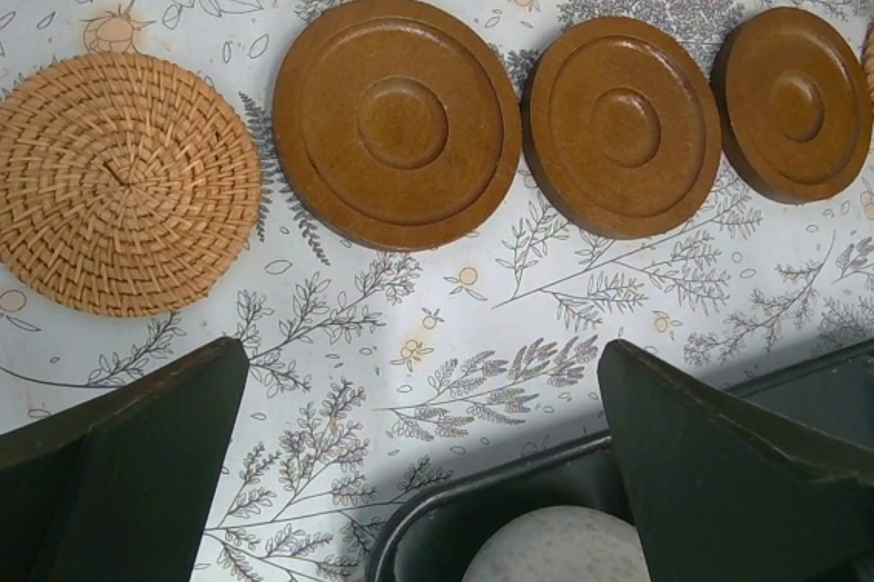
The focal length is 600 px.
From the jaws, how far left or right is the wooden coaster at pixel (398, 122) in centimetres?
1.2 cm to the left
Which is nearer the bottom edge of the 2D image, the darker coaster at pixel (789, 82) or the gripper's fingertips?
the gripper's fingertips
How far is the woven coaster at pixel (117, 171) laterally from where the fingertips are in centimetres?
11.4 cm to the left
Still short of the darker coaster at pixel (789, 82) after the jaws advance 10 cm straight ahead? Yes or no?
yes
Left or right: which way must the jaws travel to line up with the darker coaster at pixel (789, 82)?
right
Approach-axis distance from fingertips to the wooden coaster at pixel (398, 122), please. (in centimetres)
about 13.5 cm
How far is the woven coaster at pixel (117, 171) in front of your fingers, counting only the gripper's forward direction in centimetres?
about 9.0 cm
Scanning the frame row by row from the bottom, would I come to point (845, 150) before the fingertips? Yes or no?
no
